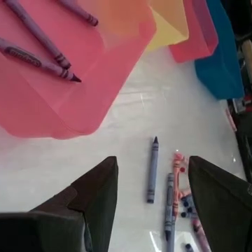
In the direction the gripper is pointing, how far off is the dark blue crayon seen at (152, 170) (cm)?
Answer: 16.9 cm forward.
